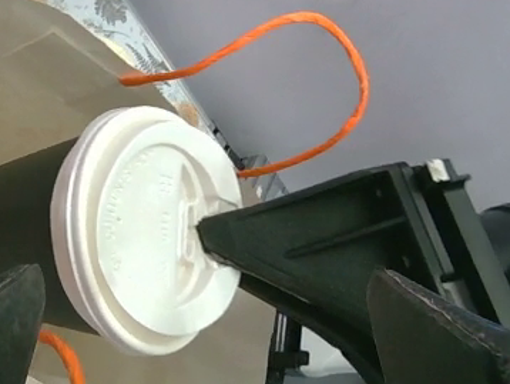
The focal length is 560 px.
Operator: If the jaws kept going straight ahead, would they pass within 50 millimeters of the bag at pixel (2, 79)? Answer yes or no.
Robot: No.
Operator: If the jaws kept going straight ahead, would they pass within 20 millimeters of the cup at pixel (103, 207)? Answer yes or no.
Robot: No.
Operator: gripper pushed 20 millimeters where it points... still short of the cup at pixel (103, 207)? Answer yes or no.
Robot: Yes.
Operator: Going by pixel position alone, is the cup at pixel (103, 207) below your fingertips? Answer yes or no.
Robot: No.
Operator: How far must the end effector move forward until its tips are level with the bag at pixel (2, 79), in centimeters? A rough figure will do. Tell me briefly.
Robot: The approach-axis offset between the TCP and the bag at pixel (2, 79) is 14 centimeters.
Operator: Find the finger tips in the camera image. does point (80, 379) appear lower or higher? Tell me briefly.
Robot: In the camera image, point (80, 379) appears lower than the finger tips.
